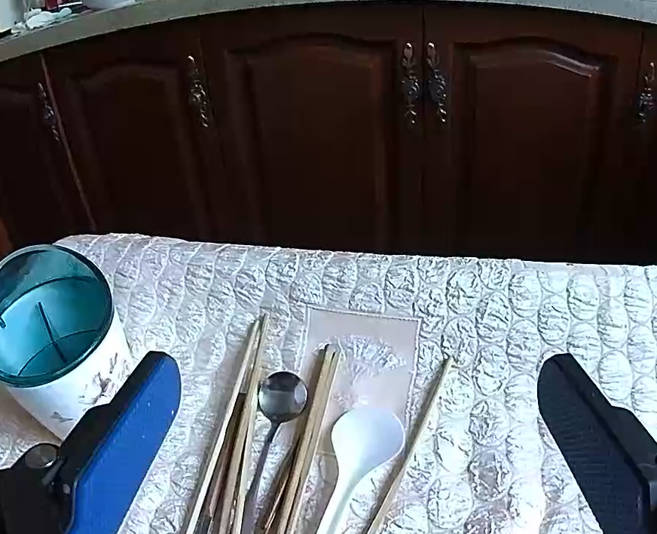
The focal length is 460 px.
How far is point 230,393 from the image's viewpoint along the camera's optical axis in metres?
0.38

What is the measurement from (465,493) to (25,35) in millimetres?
1119

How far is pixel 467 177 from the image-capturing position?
0.85 meters

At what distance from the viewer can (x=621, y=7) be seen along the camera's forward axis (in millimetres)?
570

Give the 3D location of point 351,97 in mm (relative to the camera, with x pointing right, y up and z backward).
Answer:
(40, 301, -791)

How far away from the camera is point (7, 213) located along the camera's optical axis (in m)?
1.13

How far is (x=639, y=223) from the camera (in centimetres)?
83.0

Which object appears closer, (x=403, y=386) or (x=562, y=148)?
(x=403, y=386)

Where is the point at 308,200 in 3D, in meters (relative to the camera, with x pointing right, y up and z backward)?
(-0.041, 0.136, -0.946)

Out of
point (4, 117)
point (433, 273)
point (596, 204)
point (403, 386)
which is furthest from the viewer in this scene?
point (4, 117)

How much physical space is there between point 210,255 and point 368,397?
0.21m

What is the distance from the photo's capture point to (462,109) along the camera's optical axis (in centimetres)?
76.7

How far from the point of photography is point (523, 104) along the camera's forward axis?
73.7cm

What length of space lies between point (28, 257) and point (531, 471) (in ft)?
1.41

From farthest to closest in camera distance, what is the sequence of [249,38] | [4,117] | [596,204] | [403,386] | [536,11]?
[4,117]
[596,204]
[249,38]
[536,11]
[403,386]

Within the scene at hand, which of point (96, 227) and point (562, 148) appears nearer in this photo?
point (562, 148)

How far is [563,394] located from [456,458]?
0.839ft

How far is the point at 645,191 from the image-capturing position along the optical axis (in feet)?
2.57

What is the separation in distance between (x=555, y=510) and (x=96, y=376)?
1.104 ft

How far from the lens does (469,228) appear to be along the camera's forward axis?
920 millimetres

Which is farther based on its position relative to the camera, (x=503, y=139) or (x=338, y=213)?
(x=338, y=213)

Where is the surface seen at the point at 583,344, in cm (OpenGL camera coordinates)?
(22.0, -7.1, -35.8)

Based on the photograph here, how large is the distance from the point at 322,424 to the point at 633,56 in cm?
77.9
